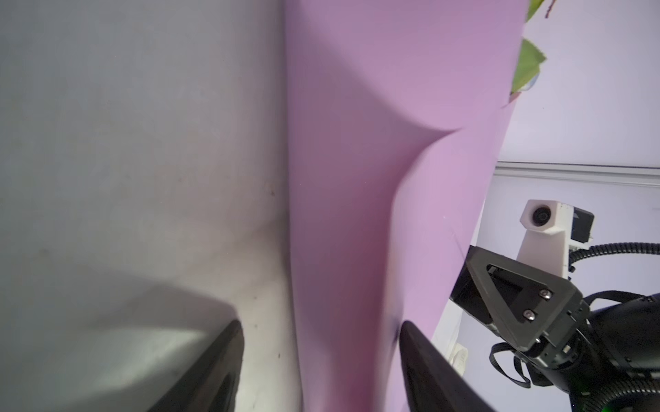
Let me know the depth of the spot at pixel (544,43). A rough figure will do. Roughly 242 mm.
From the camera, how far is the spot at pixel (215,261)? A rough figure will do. That's 86 mm.
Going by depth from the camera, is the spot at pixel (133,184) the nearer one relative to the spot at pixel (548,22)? Yes
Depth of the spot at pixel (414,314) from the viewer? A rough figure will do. That's 119 mm.
